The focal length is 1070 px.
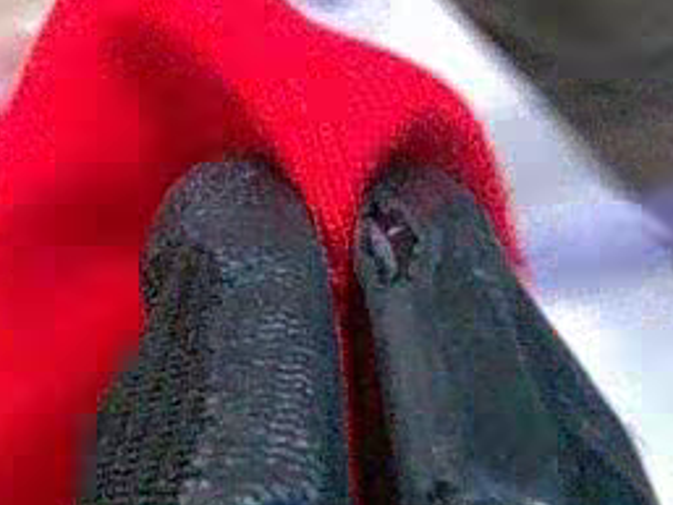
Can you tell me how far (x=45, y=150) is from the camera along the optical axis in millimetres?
104

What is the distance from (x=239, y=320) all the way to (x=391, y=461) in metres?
0.012

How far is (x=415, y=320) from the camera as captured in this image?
0.225 feet

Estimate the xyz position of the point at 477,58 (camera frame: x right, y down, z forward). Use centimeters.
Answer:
(5.3, -7.3, 40.2)

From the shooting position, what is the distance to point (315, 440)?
61 mm

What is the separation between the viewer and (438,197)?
0.078m

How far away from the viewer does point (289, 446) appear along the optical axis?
0.060m

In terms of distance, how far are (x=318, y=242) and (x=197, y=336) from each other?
0.043 feet

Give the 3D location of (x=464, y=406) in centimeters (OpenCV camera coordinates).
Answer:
(0.7, 0.9, 6.3)

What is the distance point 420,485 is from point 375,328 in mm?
12

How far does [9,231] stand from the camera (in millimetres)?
107

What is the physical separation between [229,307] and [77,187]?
0.148 ft

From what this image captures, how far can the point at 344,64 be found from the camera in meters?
0.086

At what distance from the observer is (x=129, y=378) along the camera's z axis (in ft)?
0.214

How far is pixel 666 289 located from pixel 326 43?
22.9 centimetres

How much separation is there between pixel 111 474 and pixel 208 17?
0.045 metres

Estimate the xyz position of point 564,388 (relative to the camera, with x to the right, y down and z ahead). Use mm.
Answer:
(14, 8, 67)

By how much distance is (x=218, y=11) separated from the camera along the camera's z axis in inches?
3.59
